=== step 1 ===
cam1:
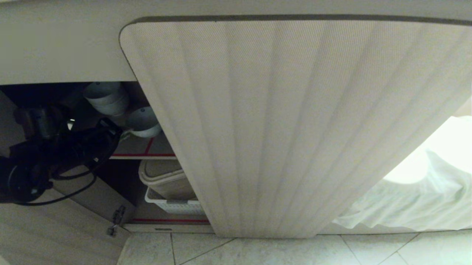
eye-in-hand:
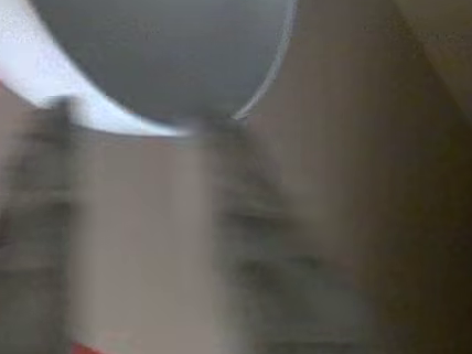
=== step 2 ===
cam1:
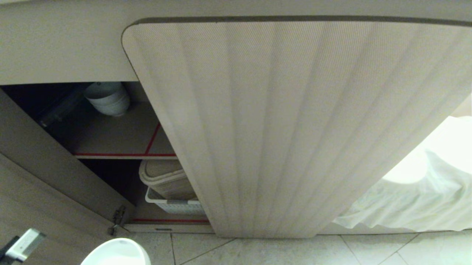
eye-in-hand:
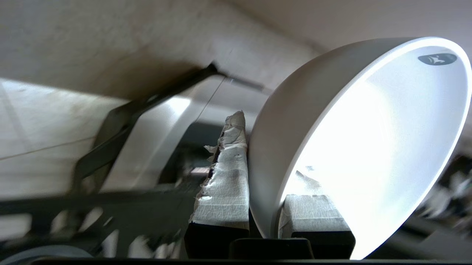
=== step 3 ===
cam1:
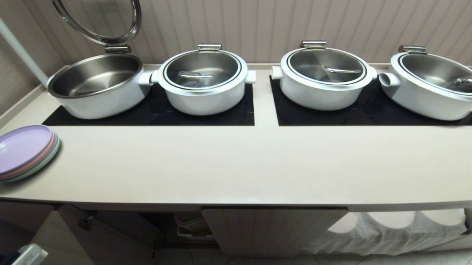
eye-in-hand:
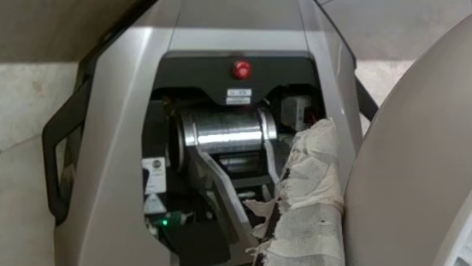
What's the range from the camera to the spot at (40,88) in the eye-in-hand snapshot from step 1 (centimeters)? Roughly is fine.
It's roughly 15 cm from the lens.
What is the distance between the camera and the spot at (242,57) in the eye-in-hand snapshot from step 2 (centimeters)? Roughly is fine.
Maybe 75 cm.
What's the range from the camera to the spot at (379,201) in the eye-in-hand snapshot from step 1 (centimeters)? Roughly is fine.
It's roughly 41 cm from the lens.
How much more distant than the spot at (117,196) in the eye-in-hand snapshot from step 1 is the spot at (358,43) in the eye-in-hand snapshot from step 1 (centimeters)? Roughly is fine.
About 15 cm further away.
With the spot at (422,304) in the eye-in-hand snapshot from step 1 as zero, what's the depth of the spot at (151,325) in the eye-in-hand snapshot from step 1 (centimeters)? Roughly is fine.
-20 cm, approximately.
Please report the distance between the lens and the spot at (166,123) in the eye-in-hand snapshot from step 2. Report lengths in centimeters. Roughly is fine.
Roughly 44 cm.
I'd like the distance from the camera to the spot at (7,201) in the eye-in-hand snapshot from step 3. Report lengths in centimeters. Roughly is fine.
It's roughly 108 cm from the lens.
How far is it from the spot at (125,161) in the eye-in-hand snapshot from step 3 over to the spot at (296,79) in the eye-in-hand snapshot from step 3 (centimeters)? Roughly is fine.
Estimated: 31 cm.
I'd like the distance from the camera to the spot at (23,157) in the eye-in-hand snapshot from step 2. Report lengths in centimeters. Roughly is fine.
About 54 cm.
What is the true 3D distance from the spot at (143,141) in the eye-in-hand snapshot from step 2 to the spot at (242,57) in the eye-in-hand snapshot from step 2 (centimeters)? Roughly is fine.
Estimated: 45 cm.
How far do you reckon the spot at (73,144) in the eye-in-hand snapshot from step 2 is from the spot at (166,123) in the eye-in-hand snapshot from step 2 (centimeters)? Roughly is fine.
Around 32 cm.
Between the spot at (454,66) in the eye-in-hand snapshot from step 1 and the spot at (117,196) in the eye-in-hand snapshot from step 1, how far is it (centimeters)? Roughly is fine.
31 cm
